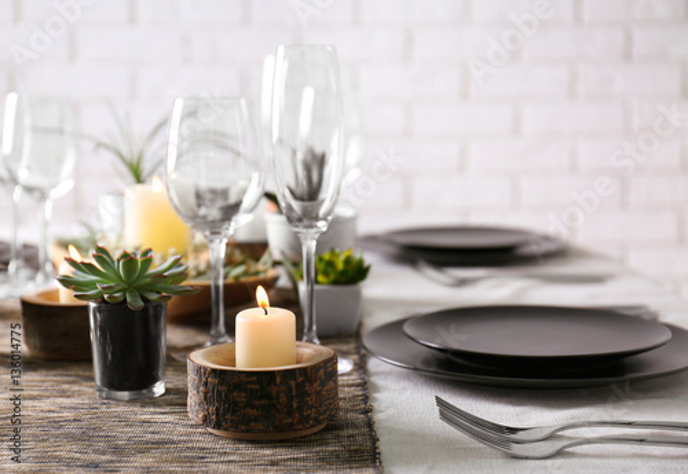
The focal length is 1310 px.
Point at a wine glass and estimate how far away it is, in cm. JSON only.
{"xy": [307, 150], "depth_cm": 94.6}
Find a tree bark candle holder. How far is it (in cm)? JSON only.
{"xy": [263, 393], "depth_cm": 82.3}
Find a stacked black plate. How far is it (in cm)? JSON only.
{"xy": [471, 245], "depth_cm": 148.7}
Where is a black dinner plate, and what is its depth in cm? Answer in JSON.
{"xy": [535, 333], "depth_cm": 102.0}
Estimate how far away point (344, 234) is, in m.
1.266
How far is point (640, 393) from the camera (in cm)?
91.1
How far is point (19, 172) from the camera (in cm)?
124.2
